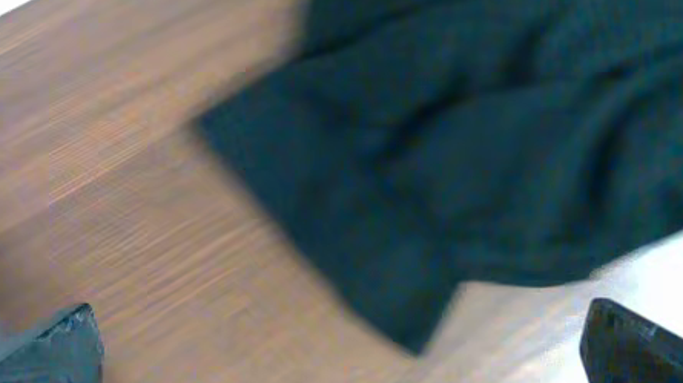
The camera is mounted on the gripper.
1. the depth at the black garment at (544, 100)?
0.364 m
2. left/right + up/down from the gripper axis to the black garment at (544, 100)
Right 0.146 m, down 0.054 m
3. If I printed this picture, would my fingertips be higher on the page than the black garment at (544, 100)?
No
